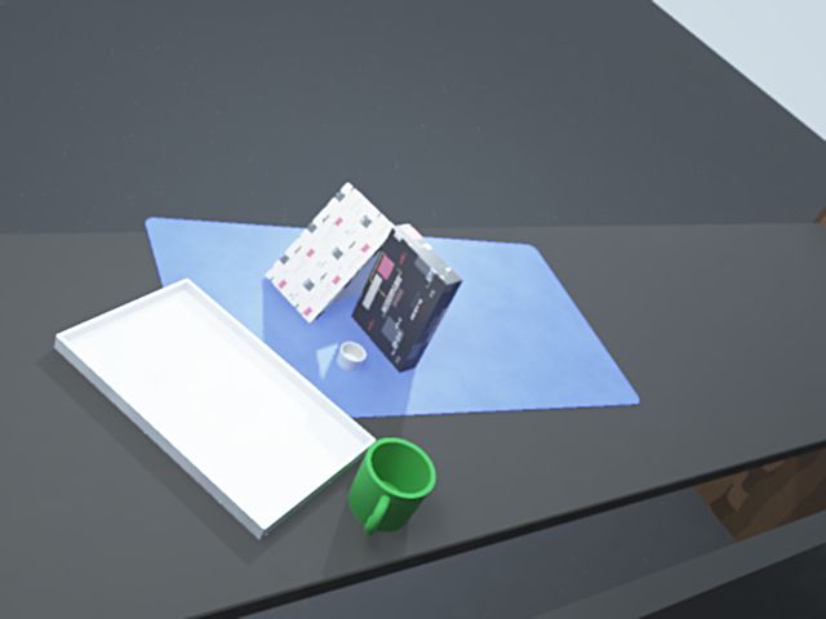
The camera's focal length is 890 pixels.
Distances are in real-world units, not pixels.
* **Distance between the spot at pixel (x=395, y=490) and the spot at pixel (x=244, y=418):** 7 inches
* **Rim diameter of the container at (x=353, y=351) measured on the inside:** 1 inch
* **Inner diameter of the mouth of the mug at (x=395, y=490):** 3 inches
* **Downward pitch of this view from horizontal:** 36°
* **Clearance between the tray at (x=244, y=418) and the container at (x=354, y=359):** 3 inches
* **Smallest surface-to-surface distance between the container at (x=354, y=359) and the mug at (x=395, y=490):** 6 inches
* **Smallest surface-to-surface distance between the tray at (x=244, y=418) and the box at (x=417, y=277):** 5 inches
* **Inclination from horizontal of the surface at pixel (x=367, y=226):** 57°
